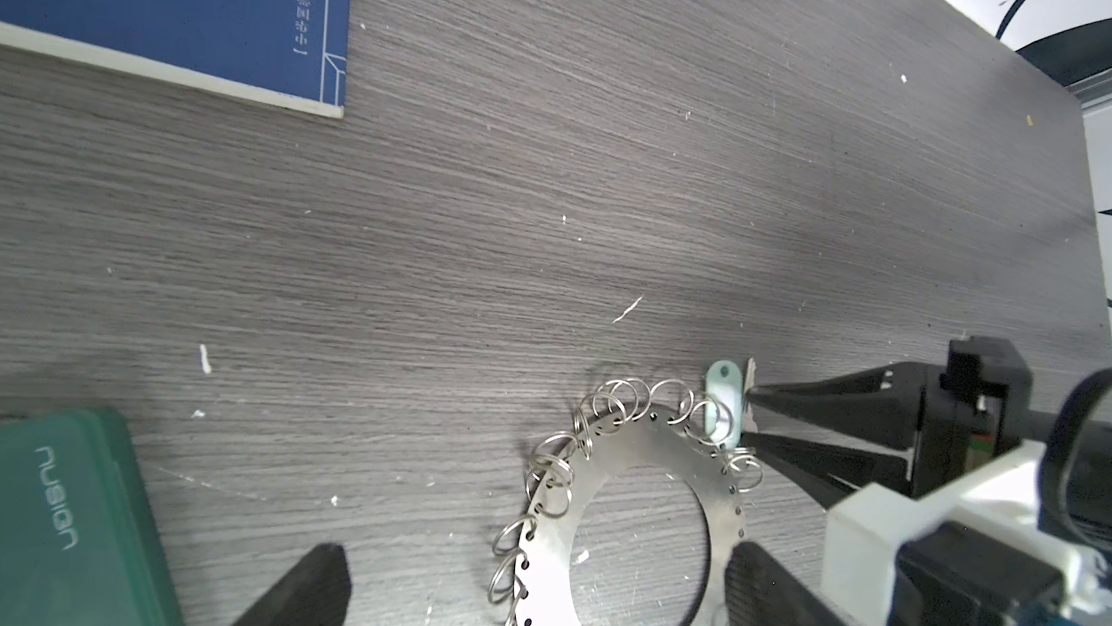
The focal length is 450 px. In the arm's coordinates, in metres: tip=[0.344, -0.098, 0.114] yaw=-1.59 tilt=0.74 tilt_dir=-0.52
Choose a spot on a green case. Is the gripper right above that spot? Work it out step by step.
Green case: at (17, 557)
Going straight down, the gripper lands at: (427, 488)
Error right in the image ≈ -0.113 m
Error up in the image ≈ -0.003 m
Image right, in the arm's axes = (cos(yaw), sin(yaw)) = (cos(-1.59), sin(-1.59)) = (-0.019, -1.000)
Image up, in the arm's axes = (-sin(yaw), cos(yaw)) = (1.000, -0.019)
Move = error right · image right + error up · image up = -0.113 · (-0.019, -1.000) + (-0.003) · (1.000, -0.019) = (-0.001, 0.113) m
Goal = tip + move = (0.344, -0.098) + (-0.001, 0.113) = (0.343, 0.015) m
Length of the move = √((-0.001)² + 0.113²) = 0.113 m
Lined up (within 0.02 m)? 0.113 ≥ 0.02, so no
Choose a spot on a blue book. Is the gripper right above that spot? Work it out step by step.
Blue book: at (189, 6)
Going straight down, the gripper lands at: (427, 488)
Error right in the image ≈ -0.094 m
Error up in the image ≈ 0.165 m
Image right, in the arm's axes = (cos(yaw), sin(yaw)) = (cos(-1.59), sin(-1.59)) = (-0.019, -1.000)
Image up, in the arm's axes = (-sin(yaw), cos(yaw)) = (1.000, -0.019)
Move = error right · image right + error up · image up = -0.094 · (-0.019, -1.000) + 0.165 · (1.000, -0.019) = (0.167, 0.091) m
Goal = tip + move = (0.344, -0.098) + (0.167, 0.091) = (0.511, -0.007) m
Length of the move = √(0.167² + 0.091²) = 0.190 m
Lined up (within 0.02 m)? 0.190 ≥ 0.02, so no
